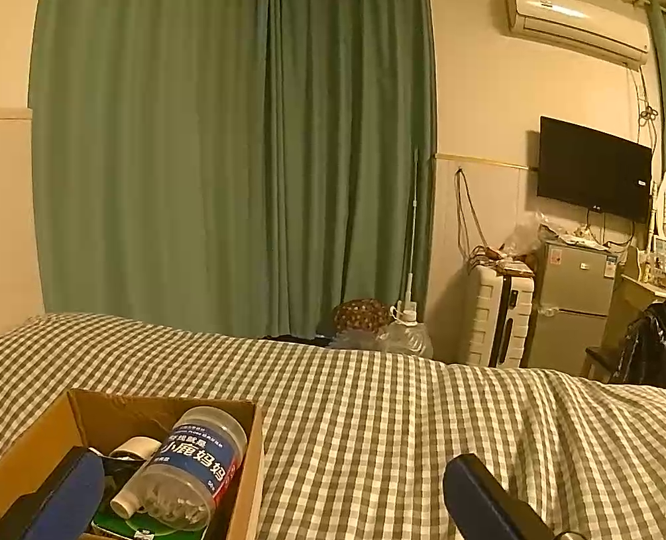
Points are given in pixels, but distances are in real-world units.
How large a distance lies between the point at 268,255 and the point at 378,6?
165.2 centimetres

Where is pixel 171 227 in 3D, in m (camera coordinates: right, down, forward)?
(-0.557, -0.162, 1.358)

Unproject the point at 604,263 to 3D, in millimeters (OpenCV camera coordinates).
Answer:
(1259, -82, 1592)

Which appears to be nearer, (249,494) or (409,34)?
(249,494)

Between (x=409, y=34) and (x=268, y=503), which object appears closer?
(x=268, y=503)

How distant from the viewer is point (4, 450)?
0.355 meters

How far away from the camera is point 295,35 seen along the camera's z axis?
7.018 feet

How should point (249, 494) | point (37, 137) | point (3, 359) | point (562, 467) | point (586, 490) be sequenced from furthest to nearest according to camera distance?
point (37, 137), point (3, 359), point (562, 467), point (586, 490), point (249, 494)

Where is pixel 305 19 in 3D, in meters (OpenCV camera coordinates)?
(-0.107, -1.504, 2.108)

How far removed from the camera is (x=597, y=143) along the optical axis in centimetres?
176.5

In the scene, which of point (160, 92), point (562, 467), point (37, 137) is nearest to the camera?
point (562, 467)

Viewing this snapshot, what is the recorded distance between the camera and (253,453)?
0.958 feet

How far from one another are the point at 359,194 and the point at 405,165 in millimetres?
305

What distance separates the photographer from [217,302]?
1.715m

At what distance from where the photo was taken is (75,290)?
0.935 meters

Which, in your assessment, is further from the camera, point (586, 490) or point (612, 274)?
point (612, 274)

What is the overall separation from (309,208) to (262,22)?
116.4 centimetres

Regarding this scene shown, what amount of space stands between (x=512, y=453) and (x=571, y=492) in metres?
0.099

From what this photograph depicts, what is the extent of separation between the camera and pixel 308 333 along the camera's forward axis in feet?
7.959

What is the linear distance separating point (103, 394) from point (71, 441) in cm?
6.5

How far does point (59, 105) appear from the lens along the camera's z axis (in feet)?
2.644

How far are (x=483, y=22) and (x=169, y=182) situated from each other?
1.892 metres

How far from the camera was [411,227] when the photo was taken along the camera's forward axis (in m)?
2.242
